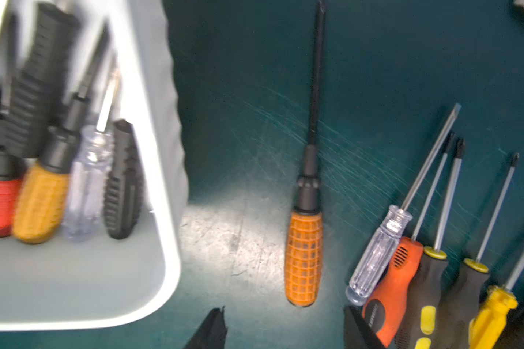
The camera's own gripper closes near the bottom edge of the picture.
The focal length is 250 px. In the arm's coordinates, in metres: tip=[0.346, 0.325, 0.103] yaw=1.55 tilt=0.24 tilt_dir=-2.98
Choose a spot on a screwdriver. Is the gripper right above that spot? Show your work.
Screwdriver: at (457, 311)
Where the gripper would land: (289, 250)
Gap right in the image ≈ 0.117 m
Gap up in the image ≈ -0.041 m
Image right, in the arm's axes = (cos(yaw), sin(yaw)) = (cos(1.55), sin(1.55)) = (0.021, 1.000)
Image up, in the arm's axes = (-sin(yaw), cos(yaw)) = (-1.000, 0.021)
Move = gap right × image right + gap up × image up = 0.117 × (0.021, 1.000) + (-0.041) × (-1.000, 0.021) = (0.043, 0.116) m
Goal = tip + move = (0.346, 0.325) + (0.043, 0.116) = (0.389, 0.441) m
Length of the move = √(0.043² + 0.116²) = 0.124 m
Lined up (within 0.02 m)? 0.124 ≥ 0.02, so no
